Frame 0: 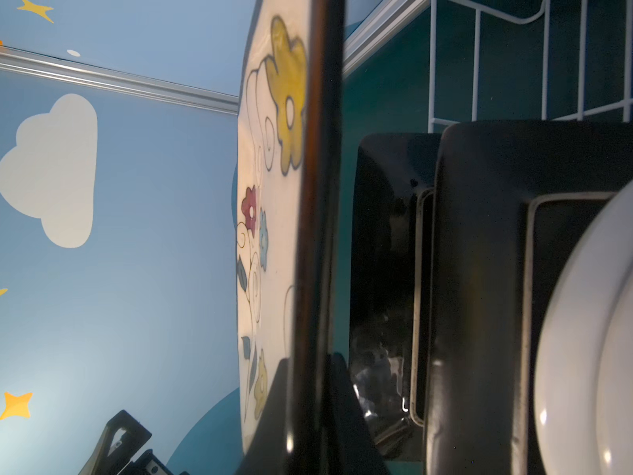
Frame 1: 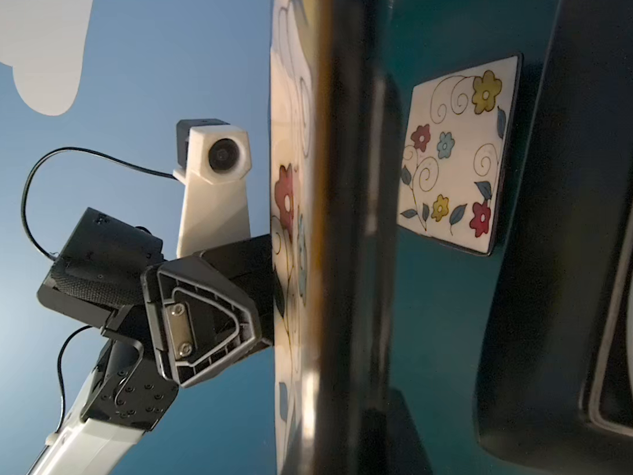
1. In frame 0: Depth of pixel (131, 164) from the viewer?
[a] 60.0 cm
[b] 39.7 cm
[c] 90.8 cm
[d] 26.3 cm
a
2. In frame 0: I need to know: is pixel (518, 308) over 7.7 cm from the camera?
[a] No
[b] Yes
b
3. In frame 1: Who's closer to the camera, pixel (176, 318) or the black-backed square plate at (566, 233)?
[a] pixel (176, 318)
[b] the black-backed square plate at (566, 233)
b
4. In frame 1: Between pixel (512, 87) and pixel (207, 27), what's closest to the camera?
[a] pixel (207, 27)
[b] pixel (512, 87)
b
